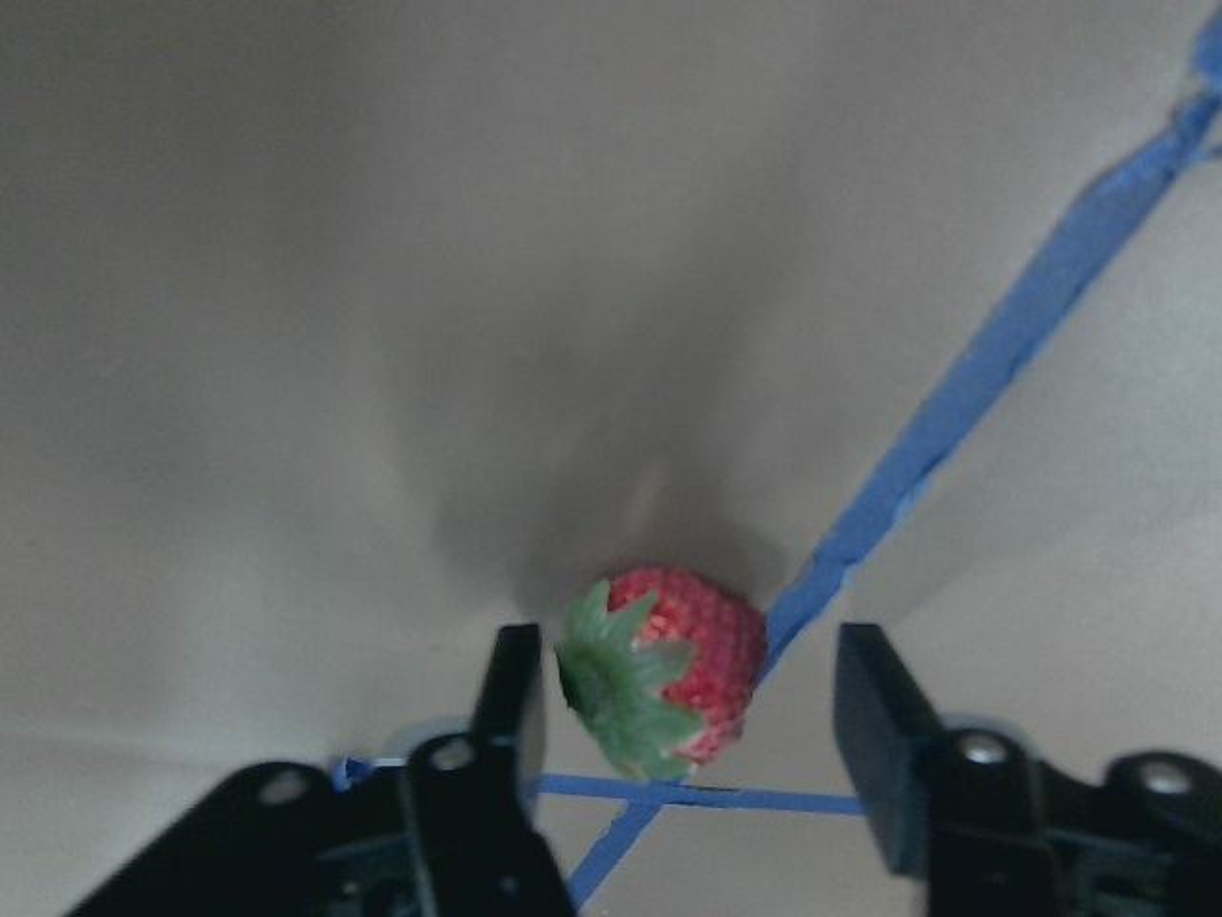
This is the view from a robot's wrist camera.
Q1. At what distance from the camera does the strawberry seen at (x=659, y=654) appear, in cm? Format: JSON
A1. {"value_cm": 13}

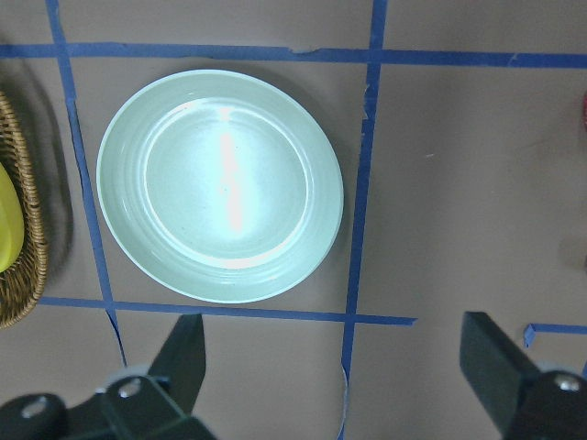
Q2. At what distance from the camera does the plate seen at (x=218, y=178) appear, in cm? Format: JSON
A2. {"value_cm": 35}

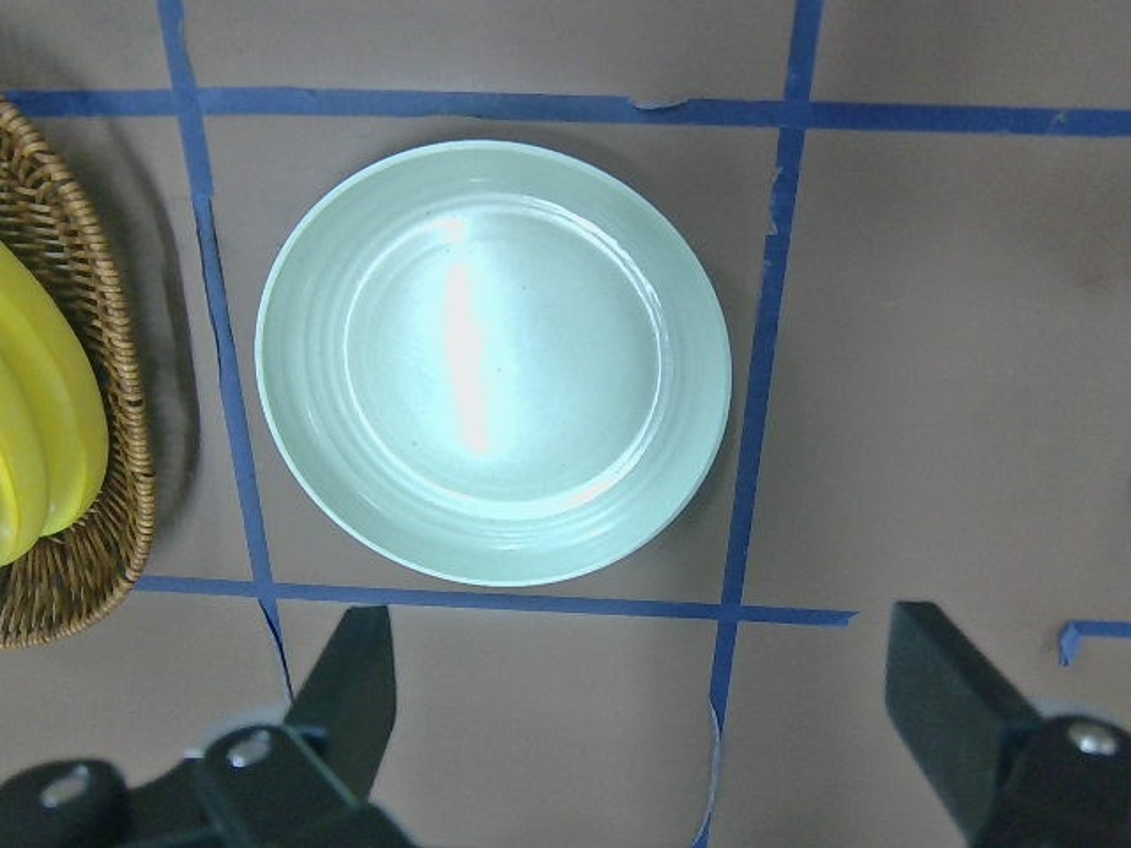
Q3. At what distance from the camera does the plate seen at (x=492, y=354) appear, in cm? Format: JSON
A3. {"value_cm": 36}

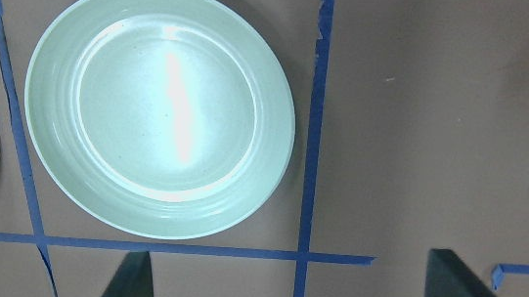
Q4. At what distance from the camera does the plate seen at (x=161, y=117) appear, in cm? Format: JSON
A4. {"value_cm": 35}

